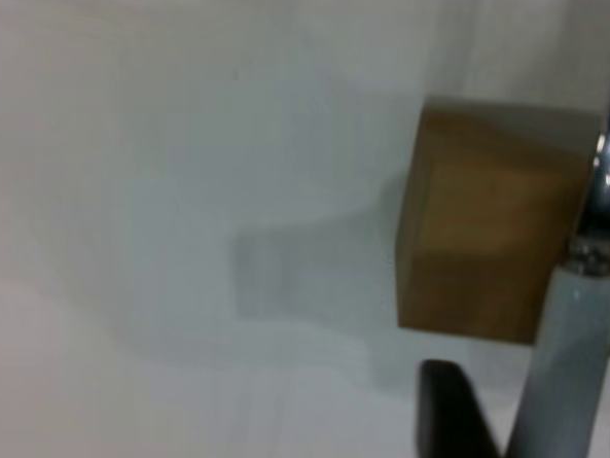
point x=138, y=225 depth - 17.5 cm
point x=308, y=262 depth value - 17.5 cm
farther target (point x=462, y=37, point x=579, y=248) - point x=462, y=37
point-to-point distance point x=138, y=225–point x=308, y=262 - 4.9 cm
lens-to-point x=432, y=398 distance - 10.6 cm
